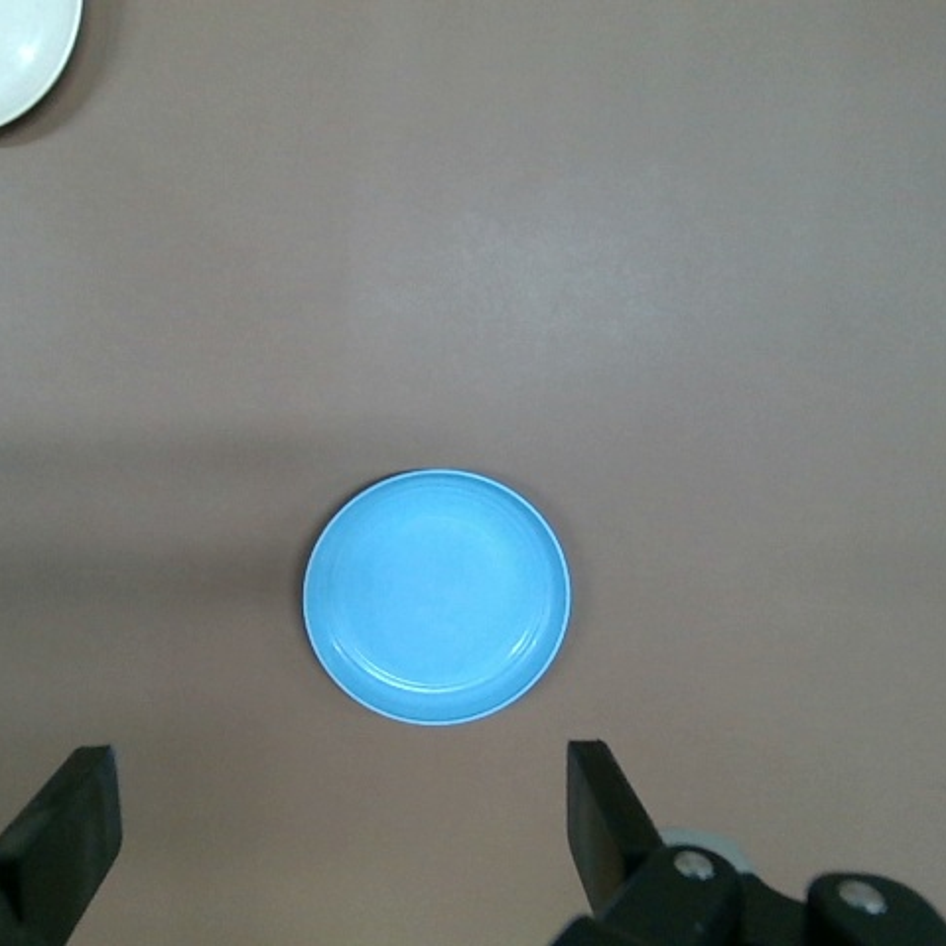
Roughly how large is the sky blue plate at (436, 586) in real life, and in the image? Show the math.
Real size ≈ 19.6 cm
Edges: (304, 597), (568, 597)
Apparent size = 568 - 304 = 264 px
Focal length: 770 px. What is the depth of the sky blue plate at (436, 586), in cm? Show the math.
Distance from the camera = focal length * real size / apparent size = 770 * 19.6 / 264 = 57.2 cm
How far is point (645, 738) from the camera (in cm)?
60.3
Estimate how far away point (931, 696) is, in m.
0.60
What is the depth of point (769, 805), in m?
0.61
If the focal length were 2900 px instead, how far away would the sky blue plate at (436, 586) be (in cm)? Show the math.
Distance from the camera = focal length * real size / apparent size = 2900 * 19.6 / 264 = 215.3 cm
